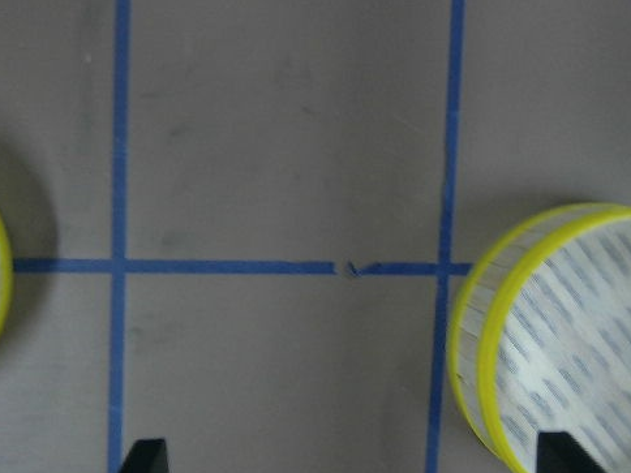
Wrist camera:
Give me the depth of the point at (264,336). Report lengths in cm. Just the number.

44.7

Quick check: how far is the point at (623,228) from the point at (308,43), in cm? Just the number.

27.2

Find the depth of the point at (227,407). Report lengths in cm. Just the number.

44.9

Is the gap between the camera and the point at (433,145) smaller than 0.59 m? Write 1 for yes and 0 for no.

1

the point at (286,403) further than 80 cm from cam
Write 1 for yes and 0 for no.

0

